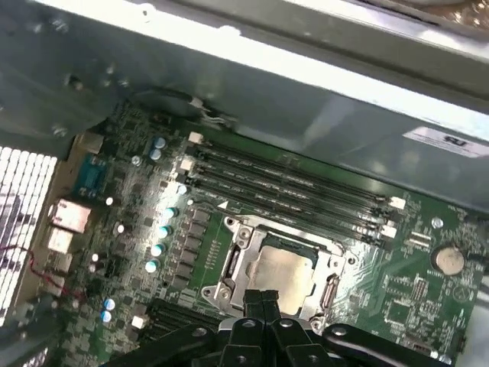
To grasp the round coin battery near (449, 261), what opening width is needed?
about 2.3 cm
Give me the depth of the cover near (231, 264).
about 22.1 cm
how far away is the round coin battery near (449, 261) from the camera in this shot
about 21.6 cm
